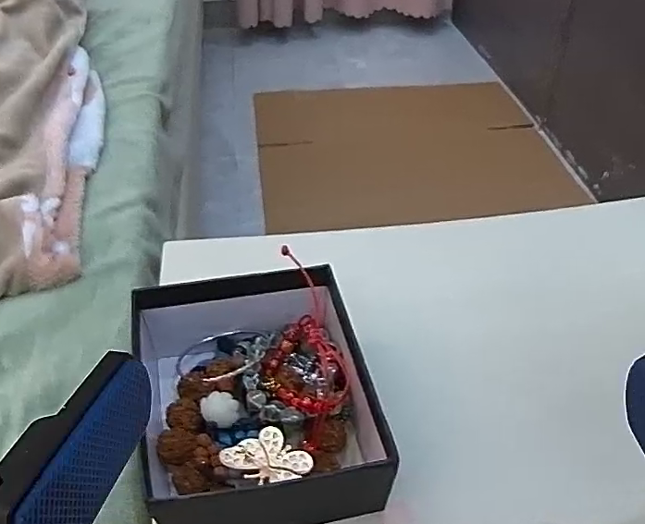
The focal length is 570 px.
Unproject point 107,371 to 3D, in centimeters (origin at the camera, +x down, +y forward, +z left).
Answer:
(2.1, 10.1, 4.1)

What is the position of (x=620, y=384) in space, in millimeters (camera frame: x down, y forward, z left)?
(79, 305, -176)

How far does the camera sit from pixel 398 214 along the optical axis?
42.92 inches

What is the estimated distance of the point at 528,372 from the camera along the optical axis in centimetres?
31.5

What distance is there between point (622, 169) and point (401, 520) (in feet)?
3.236

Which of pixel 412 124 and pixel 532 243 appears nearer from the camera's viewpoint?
pixel 532 243

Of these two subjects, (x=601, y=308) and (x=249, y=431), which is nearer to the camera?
(x=249, y=431)

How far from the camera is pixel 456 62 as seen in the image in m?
1.566

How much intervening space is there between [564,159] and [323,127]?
1.868ft

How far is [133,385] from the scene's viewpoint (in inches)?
4.18

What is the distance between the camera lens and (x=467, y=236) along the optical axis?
1.303 feet

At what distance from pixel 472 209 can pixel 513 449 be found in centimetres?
86.5

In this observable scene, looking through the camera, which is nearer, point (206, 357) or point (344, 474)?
point (344, 474)

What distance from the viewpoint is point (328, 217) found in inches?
42.79

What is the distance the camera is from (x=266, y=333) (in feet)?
1.047

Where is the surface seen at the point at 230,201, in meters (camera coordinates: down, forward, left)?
(-0.116, 1.118, 0.182)

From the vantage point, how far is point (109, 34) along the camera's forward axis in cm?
66.5

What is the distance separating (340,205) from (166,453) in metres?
0.890

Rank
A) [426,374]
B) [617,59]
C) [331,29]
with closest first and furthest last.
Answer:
[426,374] → [617,59] → [331,29]

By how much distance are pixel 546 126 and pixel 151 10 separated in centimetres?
97.4

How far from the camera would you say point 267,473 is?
0.814ft

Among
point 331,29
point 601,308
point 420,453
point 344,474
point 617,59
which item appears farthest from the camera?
point 331,29

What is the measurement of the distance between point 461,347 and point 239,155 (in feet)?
3.213
